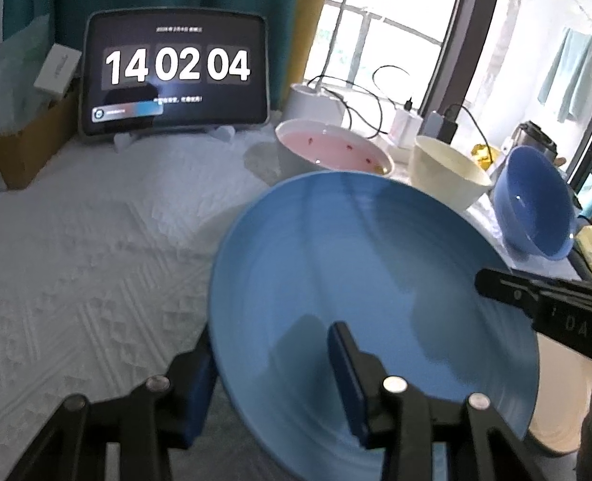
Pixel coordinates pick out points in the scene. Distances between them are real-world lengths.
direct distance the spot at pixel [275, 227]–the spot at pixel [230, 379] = 8.7 cm
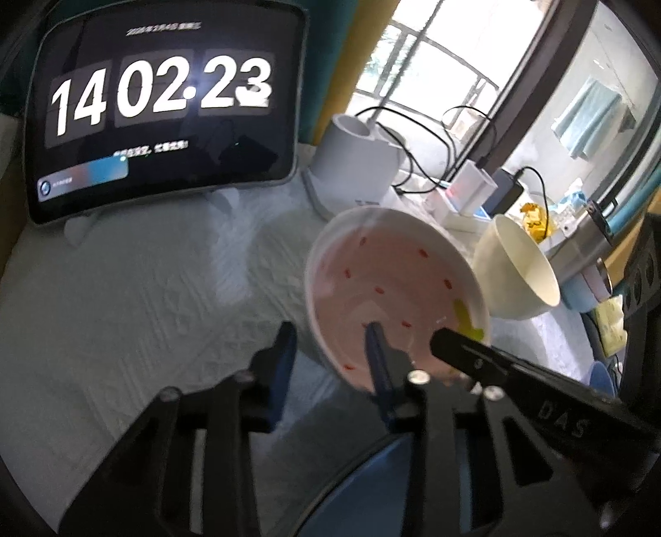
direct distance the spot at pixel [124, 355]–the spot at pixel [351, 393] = 13.7 cm
